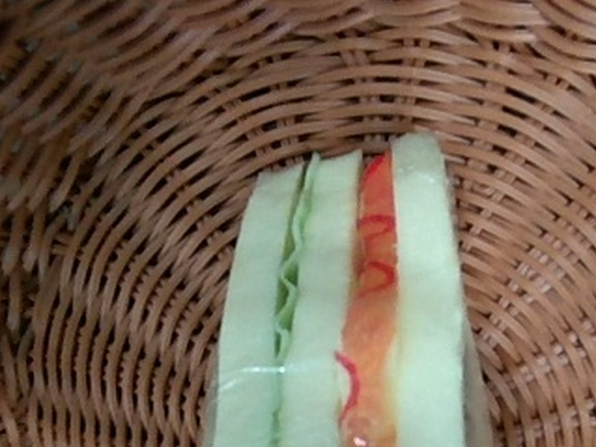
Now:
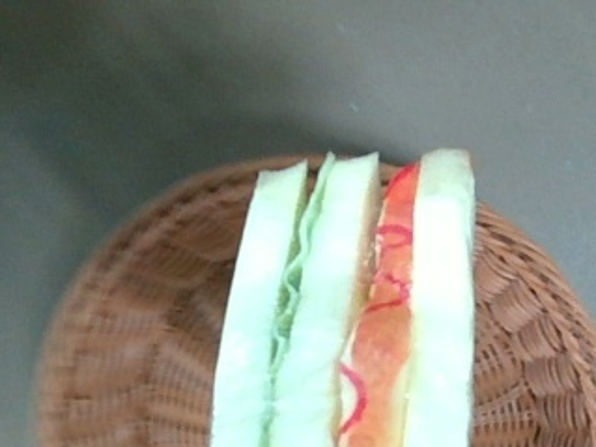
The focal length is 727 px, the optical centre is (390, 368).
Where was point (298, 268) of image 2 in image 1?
moved
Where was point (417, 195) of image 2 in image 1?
moved
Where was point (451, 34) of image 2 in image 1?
out of view
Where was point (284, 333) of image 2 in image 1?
moved
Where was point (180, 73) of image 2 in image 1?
out of view
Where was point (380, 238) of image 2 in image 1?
moved
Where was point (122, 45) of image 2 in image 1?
out of view
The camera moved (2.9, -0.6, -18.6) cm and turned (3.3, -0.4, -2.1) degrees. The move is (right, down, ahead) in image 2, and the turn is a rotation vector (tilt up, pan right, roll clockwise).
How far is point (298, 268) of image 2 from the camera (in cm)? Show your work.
Match in image 1: it moved, so can't triangulate
Depth ≈ 15.2 cm
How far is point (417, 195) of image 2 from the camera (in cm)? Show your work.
Match in image 1: it moved, so can't triangulate
Depth ≈ 15.5 cm
